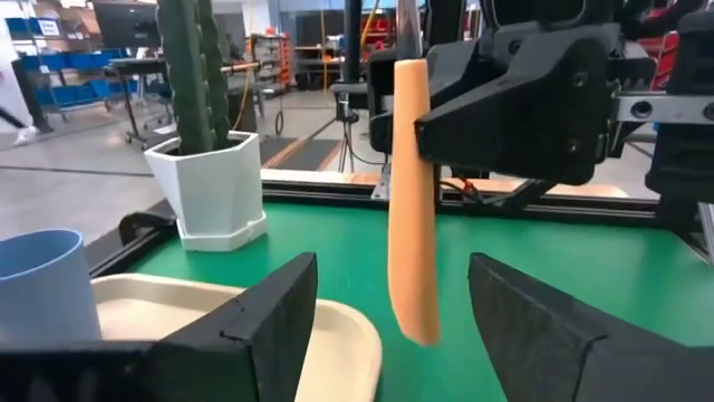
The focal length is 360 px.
Which of the cup or the orange handle would come nearer the other if slid rightward in the camera's view?

The cup.

Nudge the orange handle a little leftward in the picture: are the cup and the orange handle then closer together or further apart?

Closer together.

